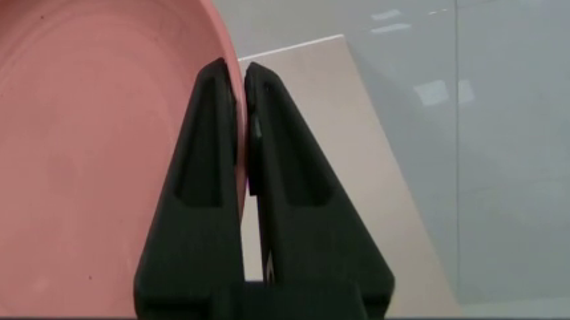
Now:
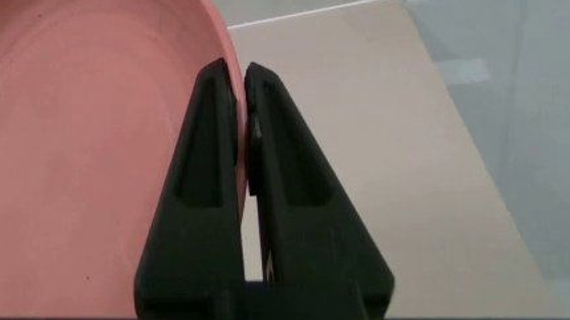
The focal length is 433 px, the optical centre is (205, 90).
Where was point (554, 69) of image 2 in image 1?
[492, 96]
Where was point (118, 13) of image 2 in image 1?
moved
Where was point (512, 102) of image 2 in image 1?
[458, 129]
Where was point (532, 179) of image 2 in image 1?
[487, 201]
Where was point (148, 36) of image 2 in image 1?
moved
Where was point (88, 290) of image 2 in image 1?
moved
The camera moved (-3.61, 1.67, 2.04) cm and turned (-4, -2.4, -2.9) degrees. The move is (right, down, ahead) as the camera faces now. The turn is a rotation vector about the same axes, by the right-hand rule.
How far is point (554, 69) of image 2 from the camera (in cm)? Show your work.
Match in image 1: (492, 96)
Lens distortion: too large to triangulate
Depth ≈ 60.0 cm
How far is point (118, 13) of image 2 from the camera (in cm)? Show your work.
Match in image 1: it moved, so can't triangulate
Depth ≈ 16.1 cm
